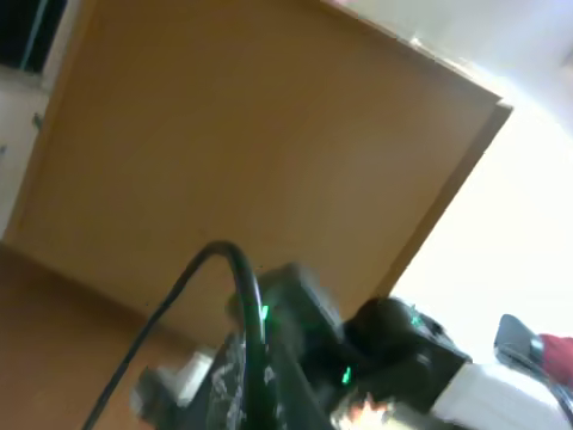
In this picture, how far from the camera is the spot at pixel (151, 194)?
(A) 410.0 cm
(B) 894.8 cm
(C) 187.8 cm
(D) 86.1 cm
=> (D) 86.1 cm
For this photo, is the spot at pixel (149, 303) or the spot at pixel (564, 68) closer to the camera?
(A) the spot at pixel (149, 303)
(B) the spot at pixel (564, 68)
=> (A) the spot at pixel (149, 303)
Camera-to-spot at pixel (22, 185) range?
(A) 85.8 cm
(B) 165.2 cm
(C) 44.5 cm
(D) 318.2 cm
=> (A) 85.8 cm
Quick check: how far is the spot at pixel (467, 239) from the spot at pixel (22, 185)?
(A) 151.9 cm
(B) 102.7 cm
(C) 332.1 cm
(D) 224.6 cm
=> (D) 224.6 cm
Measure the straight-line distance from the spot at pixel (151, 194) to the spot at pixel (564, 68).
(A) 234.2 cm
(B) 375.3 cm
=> (A) 234.2 cm
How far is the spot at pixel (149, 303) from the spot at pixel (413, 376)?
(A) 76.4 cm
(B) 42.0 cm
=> (A) 76.4 cm
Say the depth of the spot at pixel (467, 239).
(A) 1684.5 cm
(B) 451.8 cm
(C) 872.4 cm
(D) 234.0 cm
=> (D) 234.0 cm
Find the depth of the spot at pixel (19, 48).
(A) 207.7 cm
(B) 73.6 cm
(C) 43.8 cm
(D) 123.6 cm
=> (B) 73.6 cm
